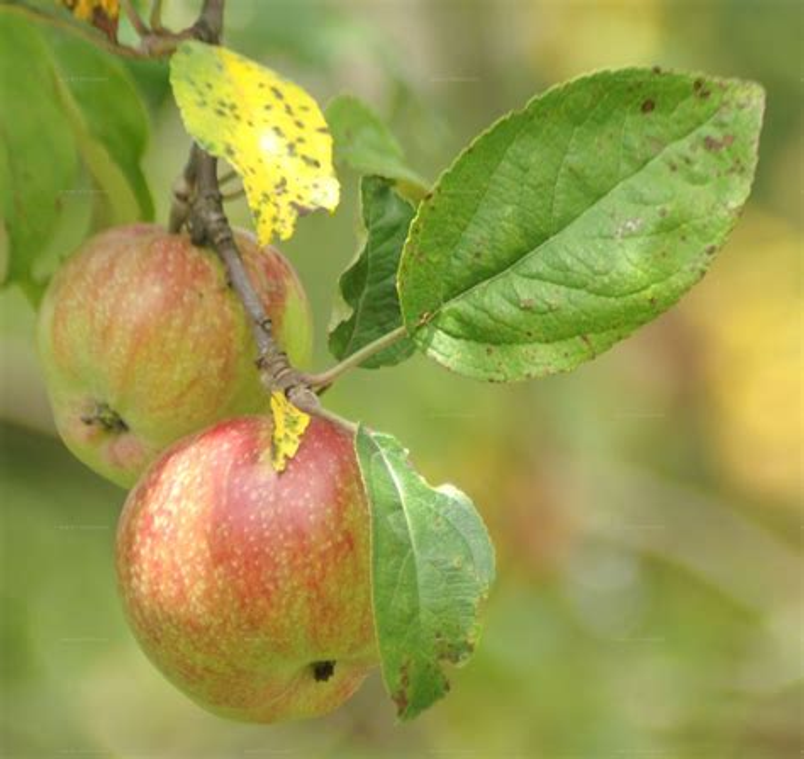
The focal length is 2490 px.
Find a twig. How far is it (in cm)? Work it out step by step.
Position in the image: (240, 279)
Opposite edges: (192, 153), (307, 411)
Span in the image = sqrt((307 - 192)^2 + (411 - 153)^2) = 282 px
Real span: about 6.5 cm
Depth = focal length * real span / span in the image = 2490 * 6.5 / 282 = 57.4 cm
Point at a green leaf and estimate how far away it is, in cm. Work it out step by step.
Position in the image: (579, 219)
Opposite edges: (416, 342), (759, 87)
Span in the image = sqrt((759 - 416)^2 + (342 - 87)^2) = 427 px
Real span: about 8.9 cm
Depth = focal length * real span / span in the image = 2490 * 8.9 / 427 = 51.9 cm
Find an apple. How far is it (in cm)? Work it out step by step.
Position in the image: (253, 569)
Opposite edges: (226, 423), (280, 719)
Span in the image = sqrt((280 - 226)^2 + (719 - 423)^2) = 301 px
Real span: about 6.5 cm
Depth = focal length * real span / span in the image = 2490 * 6.5 / 301 = 53.8 cm
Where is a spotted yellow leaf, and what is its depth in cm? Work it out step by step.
Position in the image: (258, 133)
Opposite edges: (185, 43), (329, 209)
Span in the image = sqrt((329 - 185)^2 + (209 - 43)^2) = 220 px
Real span: about 4.8 cm
Depth = focal length * real span / span in the image = 2490 * 4.8 / 220 = 54.3 cm
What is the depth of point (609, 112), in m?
0.51
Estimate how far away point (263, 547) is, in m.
0.53
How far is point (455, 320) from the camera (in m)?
0.54
